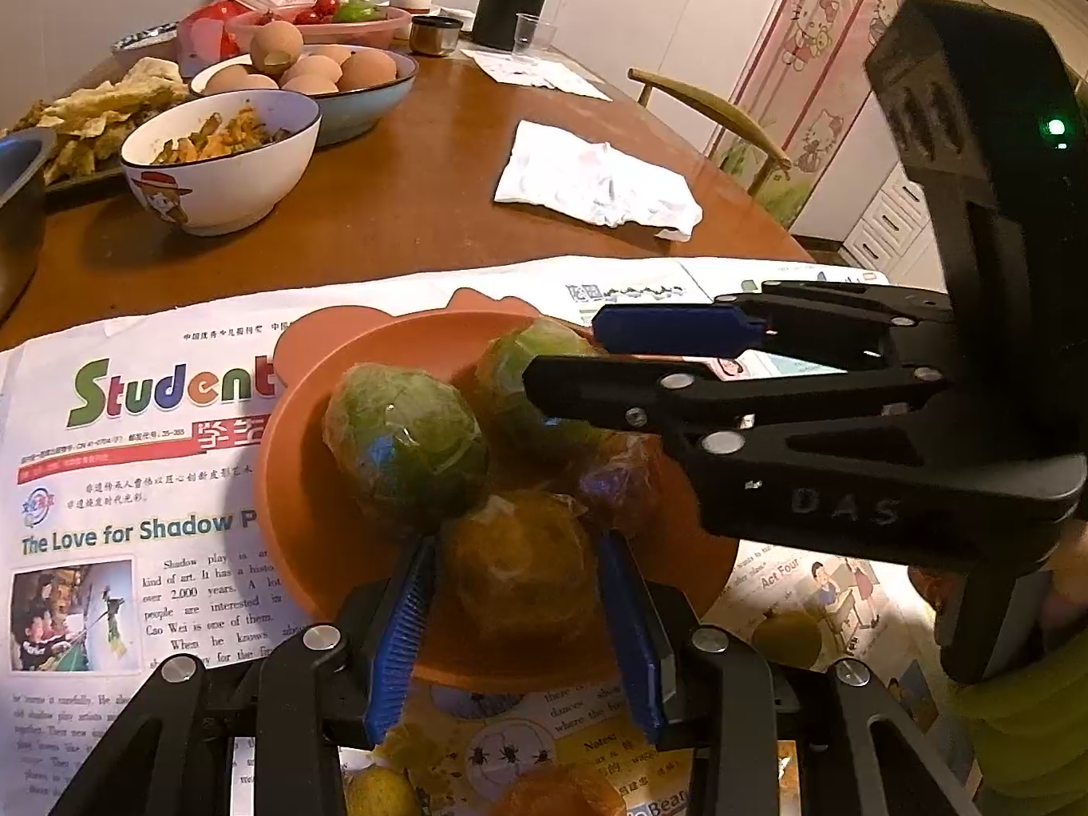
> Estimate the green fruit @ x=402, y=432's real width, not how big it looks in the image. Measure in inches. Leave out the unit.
1.5
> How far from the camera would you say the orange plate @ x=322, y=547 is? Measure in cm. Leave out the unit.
13.2
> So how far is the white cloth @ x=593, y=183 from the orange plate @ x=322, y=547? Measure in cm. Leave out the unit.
31.9
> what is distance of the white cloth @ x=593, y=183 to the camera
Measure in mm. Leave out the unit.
334
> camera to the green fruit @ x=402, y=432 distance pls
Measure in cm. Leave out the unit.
12.7
